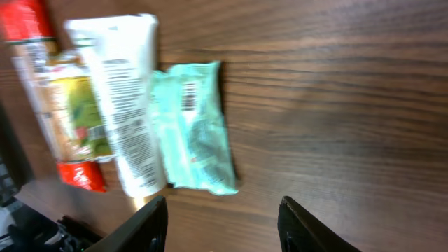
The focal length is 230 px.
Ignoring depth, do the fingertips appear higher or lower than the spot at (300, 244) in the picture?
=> Higher.
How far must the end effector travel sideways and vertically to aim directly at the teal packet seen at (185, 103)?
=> Left 0.031 meters / up 0.007 meters.
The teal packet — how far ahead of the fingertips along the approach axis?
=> Approximately 0.111 meters.
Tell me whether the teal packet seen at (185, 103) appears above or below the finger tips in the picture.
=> Above.
